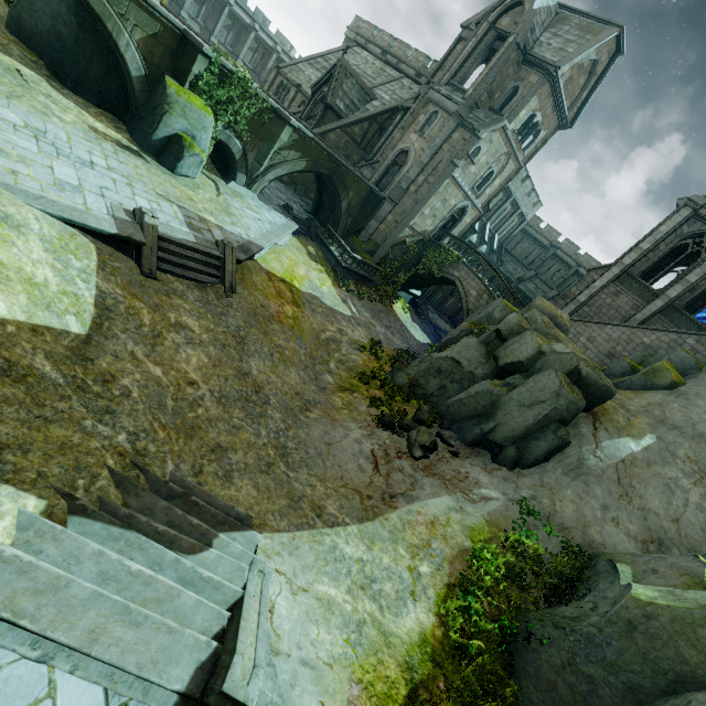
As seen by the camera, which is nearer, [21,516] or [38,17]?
[21,516]

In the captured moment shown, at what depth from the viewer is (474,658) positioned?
773cm

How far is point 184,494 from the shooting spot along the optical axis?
23.1ft

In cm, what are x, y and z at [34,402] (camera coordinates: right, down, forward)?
(-551, 85, 611)

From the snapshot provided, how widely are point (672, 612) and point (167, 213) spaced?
18.3 metres

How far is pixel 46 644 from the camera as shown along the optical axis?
13.3 feet

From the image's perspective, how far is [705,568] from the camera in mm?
8477

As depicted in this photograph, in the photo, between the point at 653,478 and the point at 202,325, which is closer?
the point at 202,325

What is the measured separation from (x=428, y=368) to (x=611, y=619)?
11557 mm

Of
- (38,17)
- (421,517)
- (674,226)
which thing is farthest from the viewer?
(674,226)

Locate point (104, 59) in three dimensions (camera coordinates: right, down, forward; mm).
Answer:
(-10691, -12635, 15172)

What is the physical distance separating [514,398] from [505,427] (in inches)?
46.0

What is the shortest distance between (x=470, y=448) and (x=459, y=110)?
23.8m

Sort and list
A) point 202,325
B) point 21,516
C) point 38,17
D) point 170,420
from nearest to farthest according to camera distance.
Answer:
point 21,516, point 170,420, point 202,325, point 38,17

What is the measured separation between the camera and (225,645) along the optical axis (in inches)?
197

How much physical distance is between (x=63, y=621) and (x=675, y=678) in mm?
10127

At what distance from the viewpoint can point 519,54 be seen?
24.4 metres

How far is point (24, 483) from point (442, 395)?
48.3 feet

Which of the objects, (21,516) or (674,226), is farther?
(674,226)

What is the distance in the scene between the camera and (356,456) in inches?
464

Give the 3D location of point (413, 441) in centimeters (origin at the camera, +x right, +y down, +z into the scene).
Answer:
(216, 319, 1268)

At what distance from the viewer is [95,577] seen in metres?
4.82

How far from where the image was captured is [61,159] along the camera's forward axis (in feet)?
36.8
